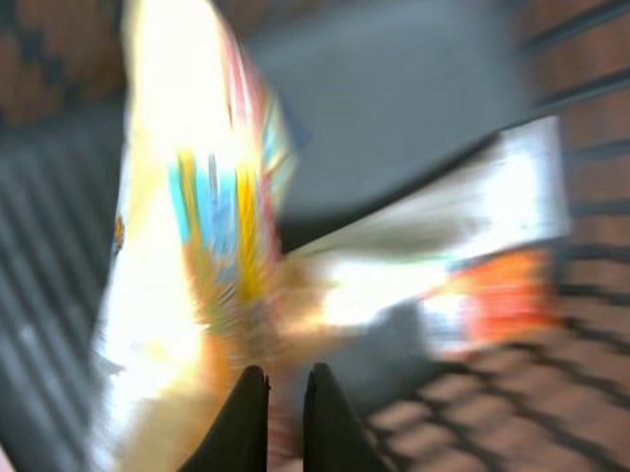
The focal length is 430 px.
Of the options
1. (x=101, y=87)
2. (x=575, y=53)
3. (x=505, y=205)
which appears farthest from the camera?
(x=505, y=205)

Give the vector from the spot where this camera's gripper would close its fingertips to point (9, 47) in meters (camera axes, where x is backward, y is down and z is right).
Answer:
(-0.050, -0.102, -0.101)

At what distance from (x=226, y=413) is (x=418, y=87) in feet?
0.817

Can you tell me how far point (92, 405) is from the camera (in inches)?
9.18

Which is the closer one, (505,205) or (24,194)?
(24,194)

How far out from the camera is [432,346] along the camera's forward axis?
0.886ft

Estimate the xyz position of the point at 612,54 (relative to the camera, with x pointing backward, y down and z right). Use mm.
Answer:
(-231, -93, 152)

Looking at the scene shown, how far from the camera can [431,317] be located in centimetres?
26.6

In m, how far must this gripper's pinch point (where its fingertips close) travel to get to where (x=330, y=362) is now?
0.176

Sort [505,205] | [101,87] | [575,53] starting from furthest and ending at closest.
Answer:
1. [505,205]
2. [575,53]
3. [101,87]

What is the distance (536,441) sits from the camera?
211 mm

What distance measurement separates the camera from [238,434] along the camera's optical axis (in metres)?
0.065

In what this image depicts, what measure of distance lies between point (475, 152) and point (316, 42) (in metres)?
0.123

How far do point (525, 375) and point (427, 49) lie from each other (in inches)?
8.02

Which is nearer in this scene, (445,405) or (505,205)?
(445,405)

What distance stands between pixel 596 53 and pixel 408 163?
0.110m

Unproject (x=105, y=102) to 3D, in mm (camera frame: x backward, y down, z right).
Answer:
(-219, -72, -112)

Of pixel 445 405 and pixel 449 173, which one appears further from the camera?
pixel 449 173

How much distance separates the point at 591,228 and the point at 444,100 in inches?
4.85

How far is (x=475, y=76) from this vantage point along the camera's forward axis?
11.10 inches

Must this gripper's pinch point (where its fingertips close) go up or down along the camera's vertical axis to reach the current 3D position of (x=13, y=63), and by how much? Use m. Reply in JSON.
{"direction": "up", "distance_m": 0.101}

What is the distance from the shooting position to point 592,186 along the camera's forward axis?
0.271 metres

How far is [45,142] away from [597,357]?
322mm

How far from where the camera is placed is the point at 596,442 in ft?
0.660

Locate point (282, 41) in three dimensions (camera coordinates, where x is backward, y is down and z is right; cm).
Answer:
(-24.3, -11.2, -1.9)

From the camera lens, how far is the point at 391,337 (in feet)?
0.893

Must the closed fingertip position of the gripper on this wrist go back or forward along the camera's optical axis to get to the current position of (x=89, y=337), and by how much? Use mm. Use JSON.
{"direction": "forward", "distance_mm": 136}
